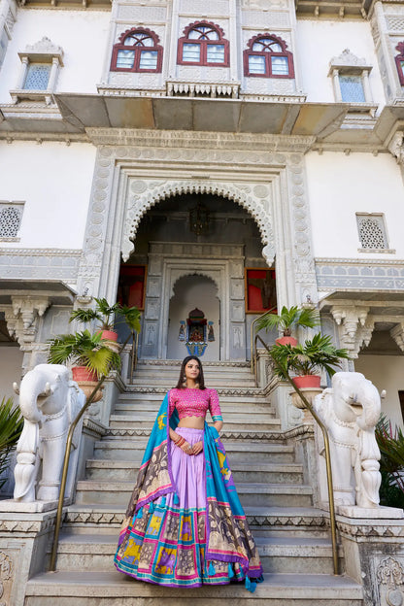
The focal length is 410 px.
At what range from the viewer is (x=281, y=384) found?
230 inches

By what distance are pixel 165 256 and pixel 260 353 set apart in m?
4.49

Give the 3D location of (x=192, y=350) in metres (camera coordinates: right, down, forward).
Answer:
(-0.24, 1.22, 10.61)

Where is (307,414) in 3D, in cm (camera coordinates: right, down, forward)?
(116, 122, 449)

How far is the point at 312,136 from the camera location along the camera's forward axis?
7652 mm

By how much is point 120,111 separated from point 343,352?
18.0 feet

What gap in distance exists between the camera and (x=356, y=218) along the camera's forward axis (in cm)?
739

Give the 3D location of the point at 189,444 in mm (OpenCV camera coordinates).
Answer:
(-83, 962, 2789)

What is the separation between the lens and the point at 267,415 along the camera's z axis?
606cm

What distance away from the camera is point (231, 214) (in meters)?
10.6

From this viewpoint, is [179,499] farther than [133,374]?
No

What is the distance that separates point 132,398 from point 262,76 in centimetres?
642

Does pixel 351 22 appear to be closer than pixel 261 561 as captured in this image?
No

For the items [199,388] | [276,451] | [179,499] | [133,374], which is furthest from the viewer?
[133,374]

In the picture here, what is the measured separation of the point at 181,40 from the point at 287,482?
7998mm

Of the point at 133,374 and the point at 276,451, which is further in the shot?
the point at 133,374

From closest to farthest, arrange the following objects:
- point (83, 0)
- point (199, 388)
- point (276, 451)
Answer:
1. point (199, 388)
2. point (276, 451)
3. point (83, 0)

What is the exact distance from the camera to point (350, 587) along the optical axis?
8.80 feet

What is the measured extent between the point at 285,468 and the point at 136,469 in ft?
5.18

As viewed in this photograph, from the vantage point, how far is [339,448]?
3.35 meters

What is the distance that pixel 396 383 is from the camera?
8.55 meters

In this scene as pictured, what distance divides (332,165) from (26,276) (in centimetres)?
585

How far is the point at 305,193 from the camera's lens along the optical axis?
746 cm
